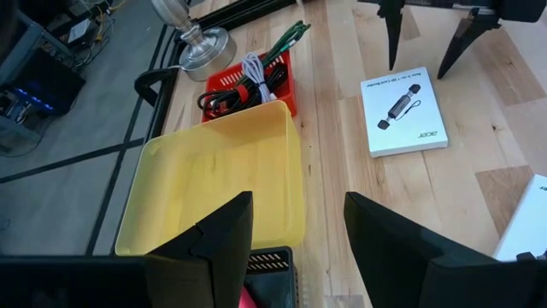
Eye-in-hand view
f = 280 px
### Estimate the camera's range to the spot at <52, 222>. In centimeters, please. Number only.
207.4

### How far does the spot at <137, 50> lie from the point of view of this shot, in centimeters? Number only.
297.8

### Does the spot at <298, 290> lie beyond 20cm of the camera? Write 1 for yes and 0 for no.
1

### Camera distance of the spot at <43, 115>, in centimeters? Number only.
311.4

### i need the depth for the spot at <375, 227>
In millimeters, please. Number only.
79

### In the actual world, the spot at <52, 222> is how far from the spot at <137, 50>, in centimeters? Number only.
189.1

